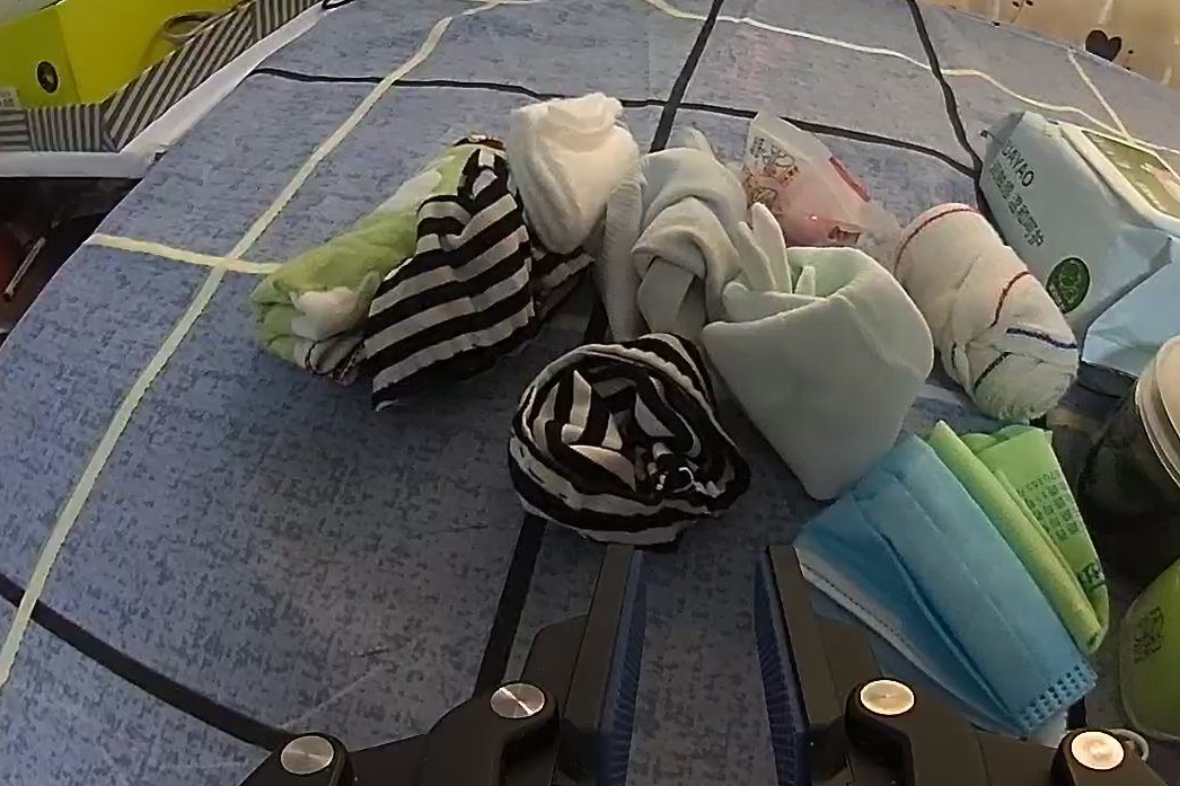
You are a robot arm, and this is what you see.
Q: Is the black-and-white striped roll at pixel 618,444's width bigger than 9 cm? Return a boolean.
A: False
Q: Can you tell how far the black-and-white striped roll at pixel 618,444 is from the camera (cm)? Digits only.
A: 18.0
